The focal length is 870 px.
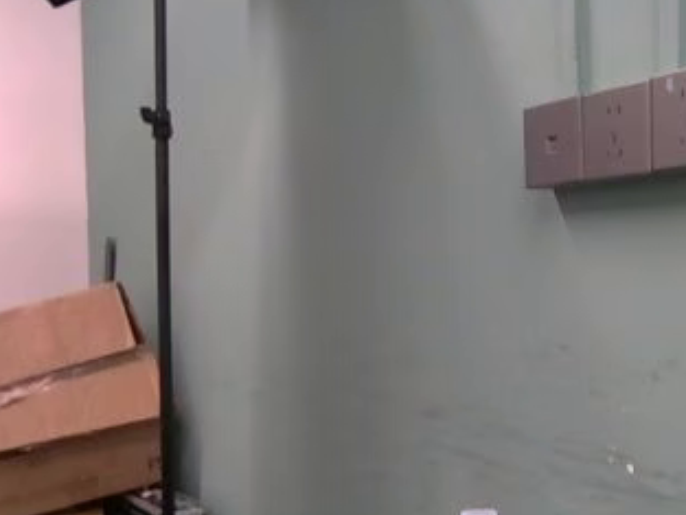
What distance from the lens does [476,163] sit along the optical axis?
1.045 metres

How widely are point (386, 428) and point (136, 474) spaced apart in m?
0.857

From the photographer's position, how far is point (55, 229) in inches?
103.61

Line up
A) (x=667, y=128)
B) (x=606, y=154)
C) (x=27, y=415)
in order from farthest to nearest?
(x=27, y=415) → (x=606, y=154) → (x=667, y=128)

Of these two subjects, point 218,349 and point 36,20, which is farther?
point 36,20

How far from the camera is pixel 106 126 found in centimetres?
246.8

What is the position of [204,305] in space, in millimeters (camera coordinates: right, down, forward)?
(-285, 103, 1837)

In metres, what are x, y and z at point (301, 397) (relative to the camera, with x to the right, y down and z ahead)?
(-0.068, 0.238, 1.463)

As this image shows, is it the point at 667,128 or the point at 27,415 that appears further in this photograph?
the point at 27,415

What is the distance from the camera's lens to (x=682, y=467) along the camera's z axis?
781 mm

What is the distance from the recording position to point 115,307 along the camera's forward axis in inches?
74.63

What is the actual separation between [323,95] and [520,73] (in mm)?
462

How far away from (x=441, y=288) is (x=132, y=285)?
1.354 meters

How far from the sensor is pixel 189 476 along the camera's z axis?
1.943m

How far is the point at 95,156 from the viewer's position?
2568 millimetres

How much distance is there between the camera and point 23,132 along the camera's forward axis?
8.514ft

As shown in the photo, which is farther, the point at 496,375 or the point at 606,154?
the point at 496,375

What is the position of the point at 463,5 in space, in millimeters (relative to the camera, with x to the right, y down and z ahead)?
(150, -309, 1068)

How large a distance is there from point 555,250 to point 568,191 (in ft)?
0.220

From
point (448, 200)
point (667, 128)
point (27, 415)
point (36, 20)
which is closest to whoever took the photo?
point (667, 128)

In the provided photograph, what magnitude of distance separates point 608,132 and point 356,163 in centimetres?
53.9

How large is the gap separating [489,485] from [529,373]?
0.162 metres

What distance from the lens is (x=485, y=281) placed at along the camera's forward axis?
1.034m
